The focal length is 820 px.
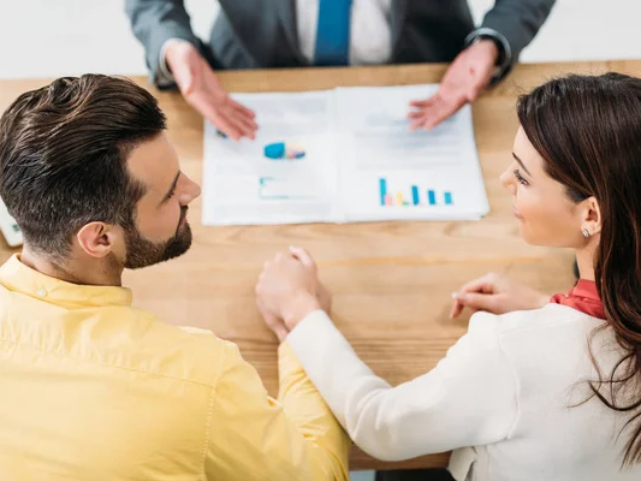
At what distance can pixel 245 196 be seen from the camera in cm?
150

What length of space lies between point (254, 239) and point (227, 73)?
1.39 feet

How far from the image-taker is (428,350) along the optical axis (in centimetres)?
132

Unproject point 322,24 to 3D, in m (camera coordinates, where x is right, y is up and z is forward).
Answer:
(0.01, 0.47, 1.79)

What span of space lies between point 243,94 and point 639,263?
0.88 metres

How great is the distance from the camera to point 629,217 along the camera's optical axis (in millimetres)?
1052

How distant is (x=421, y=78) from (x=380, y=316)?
58 centimetres

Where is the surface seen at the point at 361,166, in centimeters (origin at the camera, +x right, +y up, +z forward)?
(8, 14, 155)

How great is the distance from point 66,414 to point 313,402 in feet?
1.39

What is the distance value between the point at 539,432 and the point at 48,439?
0.62 meters

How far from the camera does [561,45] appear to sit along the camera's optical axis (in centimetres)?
297

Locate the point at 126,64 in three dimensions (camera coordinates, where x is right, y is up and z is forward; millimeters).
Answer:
(-689, 627, 2917)

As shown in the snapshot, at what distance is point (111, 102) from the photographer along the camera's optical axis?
102cm

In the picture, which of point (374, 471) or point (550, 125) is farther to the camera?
point (374, 471)

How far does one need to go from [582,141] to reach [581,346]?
0.27 meters

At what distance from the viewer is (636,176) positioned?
104 cm

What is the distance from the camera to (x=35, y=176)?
0.98 meters

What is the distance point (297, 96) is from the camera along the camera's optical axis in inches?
65.2

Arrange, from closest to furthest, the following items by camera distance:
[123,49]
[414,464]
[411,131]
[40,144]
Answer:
1. [40,144]
2. [414,464]
3. [411,131]
4. [123,49]

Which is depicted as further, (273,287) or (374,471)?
(374,471)

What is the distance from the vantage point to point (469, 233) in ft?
4.80

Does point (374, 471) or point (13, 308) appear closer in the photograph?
point (13, 308)

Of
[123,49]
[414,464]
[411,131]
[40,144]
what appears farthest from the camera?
[123,49]
